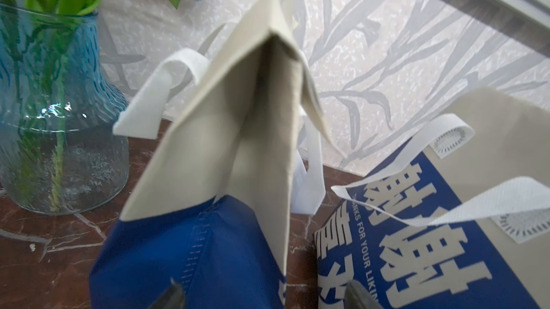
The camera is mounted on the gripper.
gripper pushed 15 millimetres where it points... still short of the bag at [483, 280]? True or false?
true
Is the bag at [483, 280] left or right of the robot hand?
right
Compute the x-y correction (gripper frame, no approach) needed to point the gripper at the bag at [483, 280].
133 millimetres to the right, 32 millimetres down
